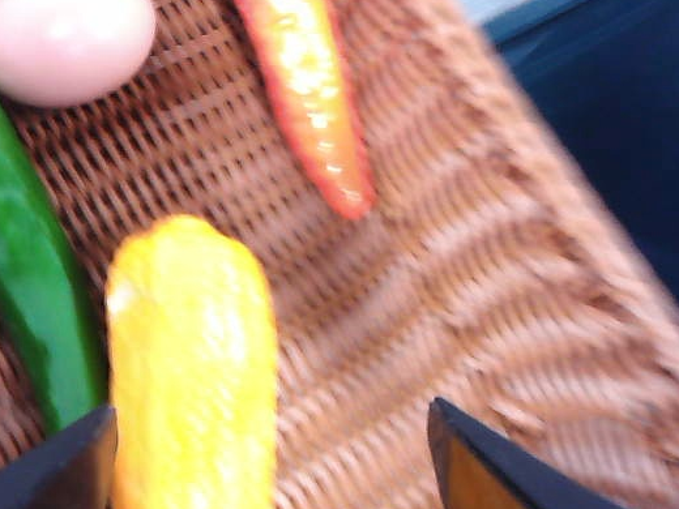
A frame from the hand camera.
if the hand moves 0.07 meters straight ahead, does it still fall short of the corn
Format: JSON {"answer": false}
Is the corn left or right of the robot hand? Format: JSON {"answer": "left"}
